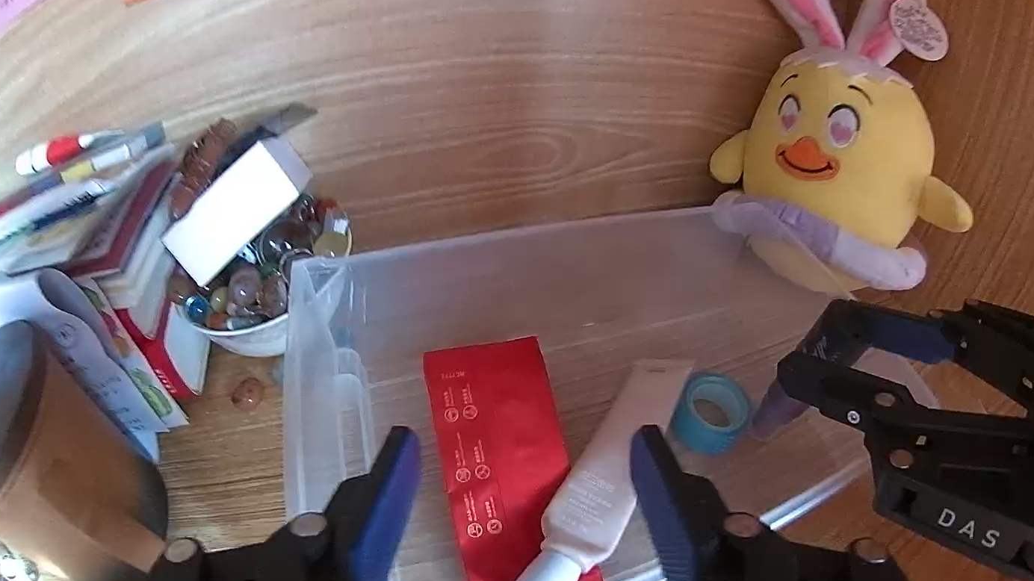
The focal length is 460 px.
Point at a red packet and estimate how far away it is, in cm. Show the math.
Position in the image: (503, 455)
Edge pixels: (446, 491), (569, 463)
Apparent size = √((569 - 446)² + (491 - 463)²) = 126 px
Physical size ≈ 5.3 cm
Depth = focal length × physical size / apparent size = 460 × 5.3 / 126 = 19.3 cm
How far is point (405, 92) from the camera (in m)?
0.242
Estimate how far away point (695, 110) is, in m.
0.313
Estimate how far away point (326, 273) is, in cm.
18.7
